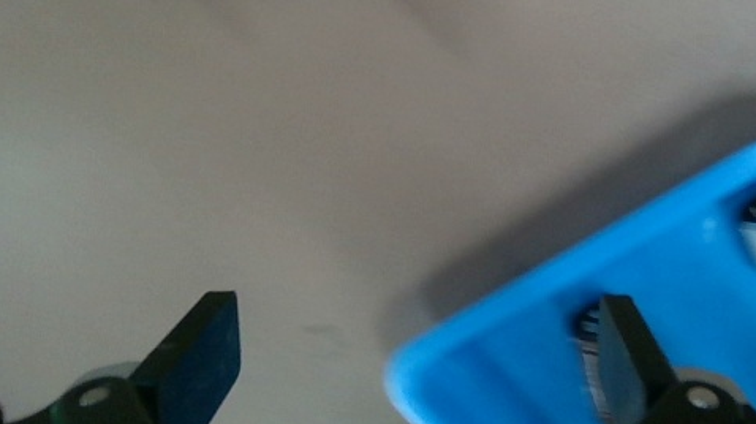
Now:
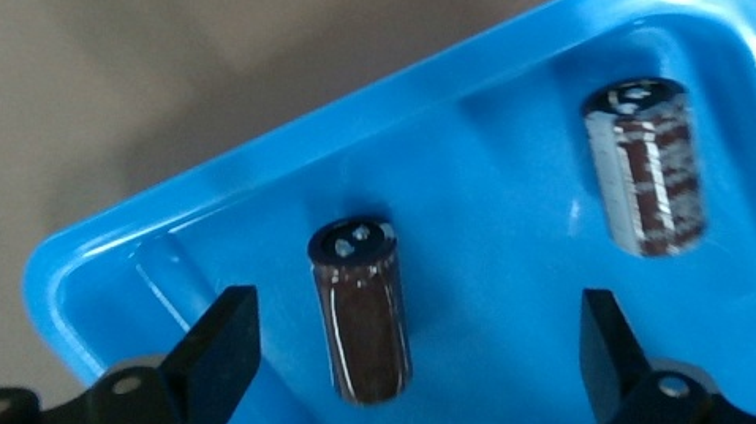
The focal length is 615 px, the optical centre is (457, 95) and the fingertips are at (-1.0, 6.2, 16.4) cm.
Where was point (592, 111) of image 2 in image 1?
[746, 221]
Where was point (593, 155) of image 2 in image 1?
[749, 249]
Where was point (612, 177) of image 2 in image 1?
out of view
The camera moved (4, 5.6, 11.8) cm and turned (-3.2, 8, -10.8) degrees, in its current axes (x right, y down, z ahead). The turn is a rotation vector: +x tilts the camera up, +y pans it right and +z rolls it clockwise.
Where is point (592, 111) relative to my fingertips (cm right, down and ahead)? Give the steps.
In image 1: (746, 221)
Lens distortion: small
With the camera's turn undone = (746, 221) rotated by (3.2, -8, 10.8) degrees = (622, 221)
Disparity in y = 221 − 111 = 110 px
Pixels from centre = 221 − 95 = 126 px
Depth = (focal length × move down − pixels from centre × move ahead) / disparity = (615 × 5.6 − 126 × 11.8) / 110 = (3444 − 1486.8) / 110 = 1957.2 / 110 = 17.8 cm
Right of the camera = (x − centre x) × depth / focal length = (592 − 457) × 17.8 / 615 = 3.9 cm
Down from the camera = (y − centre y) × depth / focal length = (111 − 95) × 17.8 / 615 = 0.5 cm
Offset = (right, down, depth) − fingertips = (3.9, 0.5, 17.8) − (-1.0, 6.2, 16.4) = (4.9, -5.7, 1.4) cm
Between the fingers? no
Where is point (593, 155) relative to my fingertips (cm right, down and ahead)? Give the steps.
In image 1: (749, 249)
Lens distortion: small
With the camera's turn undone = (749, 249) rotated by (3.2, -8, 10.8) degrees = (619, 247)
Disparity in y = 247 − 155 = 92 px
Pixels from centre = 247 − 95 = 152 px
Depth = (focal length × move down − pixels from centre × move ahead) / disparity = (615 × 5.6 − 152 × 11.8) / 92 = (3444 − 1793.6) / 92 = 1650.4 / 92 = 17.9 cm
Right of the camera = (x − centre x) × depth / focal length = (593 − 457) × 17.9 / 615 = 4.0 cm
Down from the camera = (y − centre y) × depth / focal length = (155 − 95) × 17.9 / 615 = 1.7 cm
Offset = (right, down, depth) − fingertips = (4.0, 1.7, 17.9) − (-1.0, 6.2, 16.4) = (5.0, -4.5, 1.5) cm
Between the fingers? no
